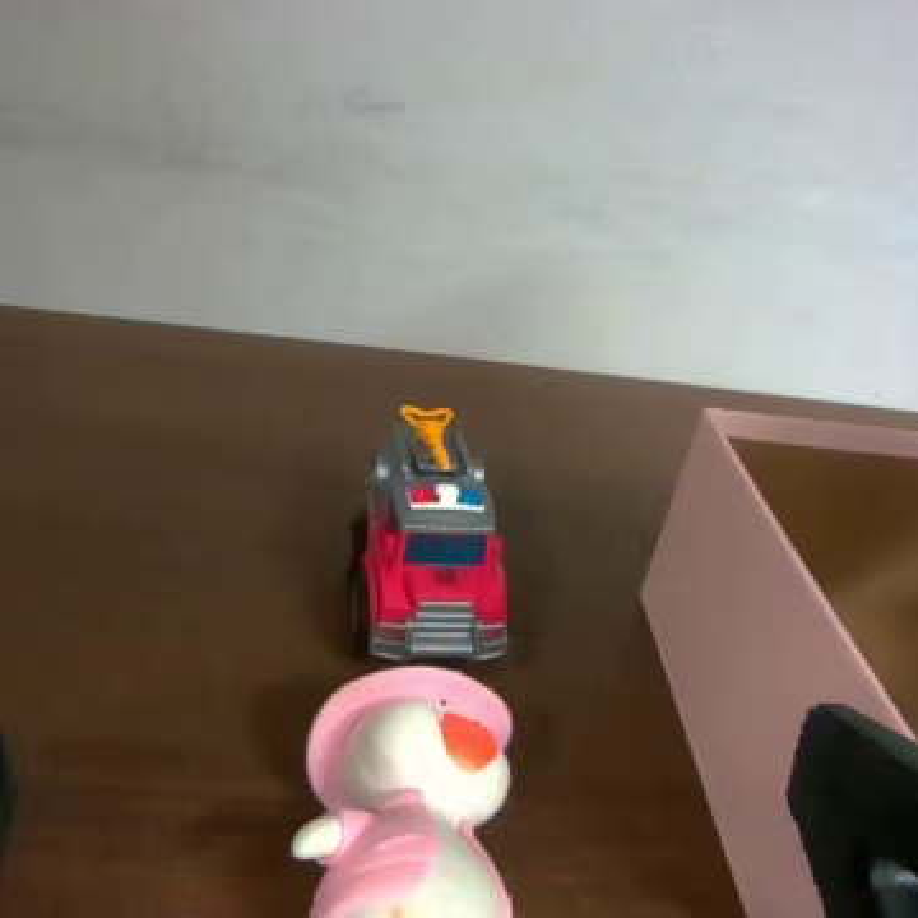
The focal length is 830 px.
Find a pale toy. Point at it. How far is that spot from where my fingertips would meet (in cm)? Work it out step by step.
Where the fingertips would meet: at (398, 754), depth ≈ 9.5 cm
Pale toy: at (414, 725), depth ≈ 25.2 cm
Ahead = object depth − fingertip depth = 25.2 − 9.5 = 15.7 cm
Right of the fingertips ≈ 0.3 cm
Down from the fingertips ≈ 4.7 cm
Distance = √(ahead² + right² + down²) = √(15.7² + 0.3² + 4.7²) = 16.4 cm
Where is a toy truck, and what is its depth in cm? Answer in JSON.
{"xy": [432, 577], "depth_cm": 31.8}
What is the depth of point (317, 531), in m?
0.419
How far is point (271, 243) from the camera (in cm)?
59.5
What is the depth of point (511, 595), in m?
0.392
